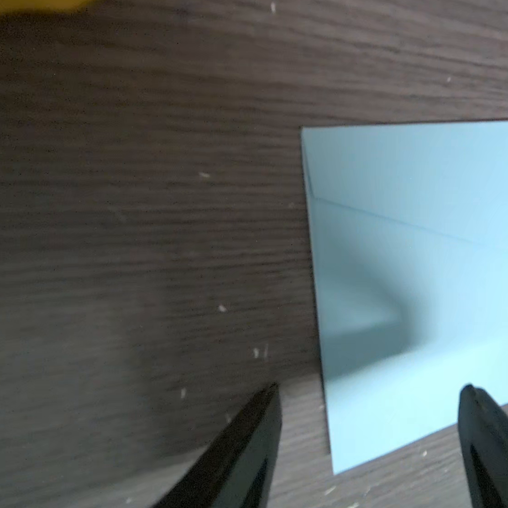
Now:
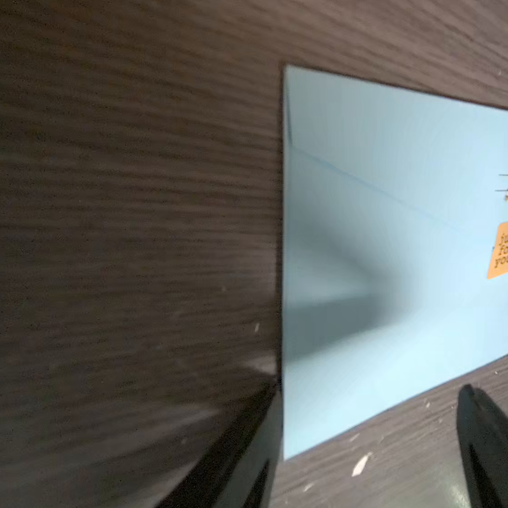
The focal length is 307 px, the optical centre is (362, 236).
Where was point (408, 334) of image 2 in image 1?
[379, 383]
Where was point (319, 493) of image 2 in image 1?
out of view
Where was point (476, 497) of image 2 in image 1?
on the gripper
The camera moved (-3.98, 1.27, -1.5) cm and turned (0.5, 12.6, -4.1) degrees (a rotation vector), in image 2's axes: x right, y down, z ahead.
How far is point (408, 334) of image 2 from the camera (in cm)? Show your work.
Same point in image 1: (379, 383)
Lens distortion: small, but non-square pixels can throw off triangulation
Depth ~ 12.2 cm
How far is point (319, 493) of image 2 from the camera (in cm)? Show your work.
Same point in image 1: out of view, so can't triangulate
Depth ~ 12.0 cm
